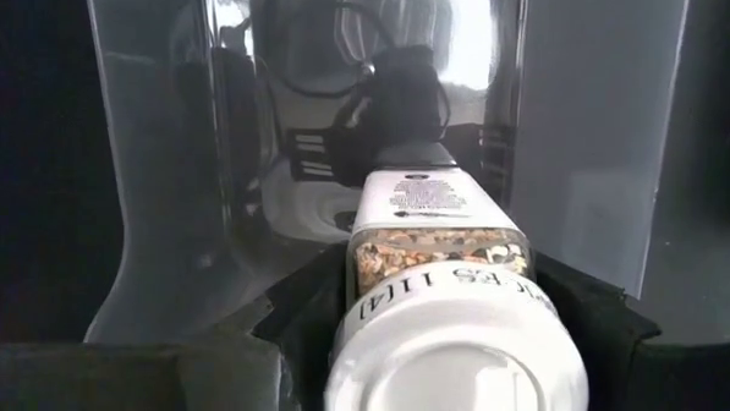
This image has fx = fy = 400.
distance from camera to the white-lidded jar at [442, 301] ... 6.2 cm
